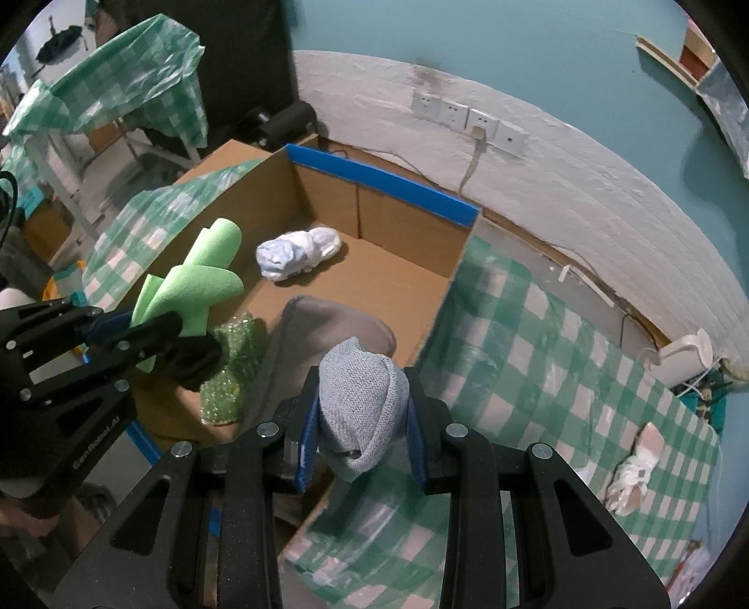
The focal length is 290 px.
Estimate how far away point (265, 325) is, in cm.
29.7
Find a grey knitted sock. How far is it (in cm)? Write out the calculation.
Location: (363, 388)
Opposite edges: (320, 409), (406, 409)
Size in pixels = 406 − 320 = 86 px
Physical size ≈ 3.0 cm
Depth = focal length × physical size / size in pixels = 290 × 3.0 / 86 = 10.1 cm
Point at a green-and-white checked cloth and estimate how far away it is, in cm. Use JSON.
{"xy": [516, 364], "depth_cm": 25.2}
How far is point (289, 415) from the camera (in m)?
0.084
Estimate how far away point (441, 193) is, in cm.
22.8
